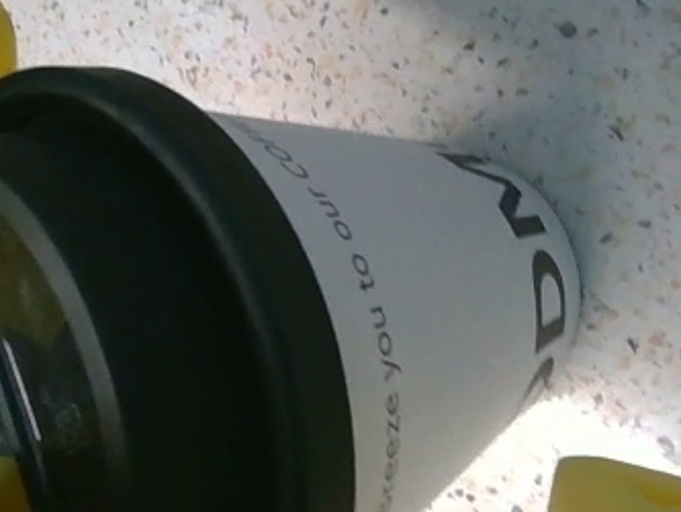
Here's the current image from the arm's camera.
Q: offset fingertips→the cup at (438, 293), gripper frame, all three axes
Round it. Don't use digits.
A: One inch right, zero inches up, one inch forward.
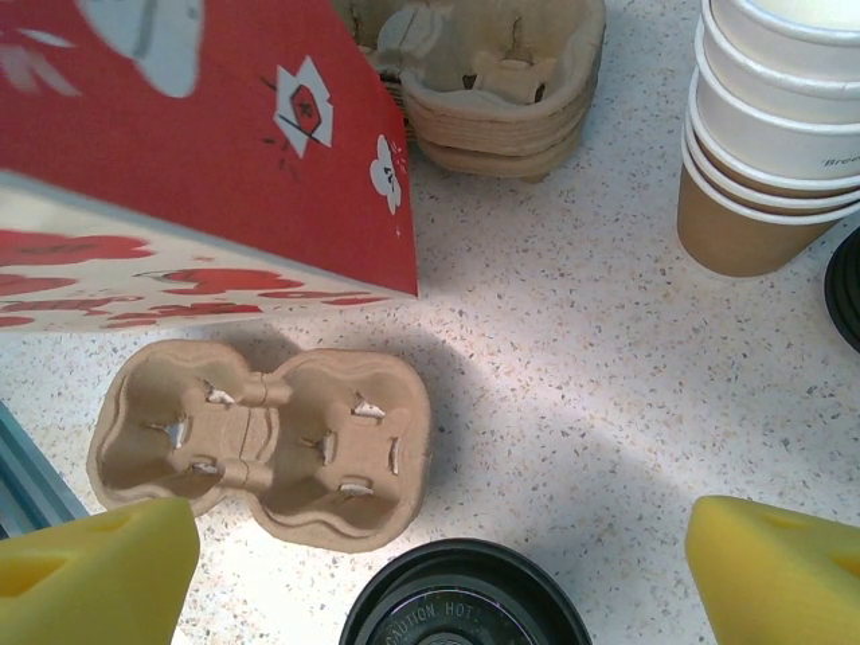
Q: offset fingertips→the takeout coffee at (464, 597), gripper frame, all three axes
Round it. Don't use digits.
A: Zero inches right, three inches down, two inches forward.
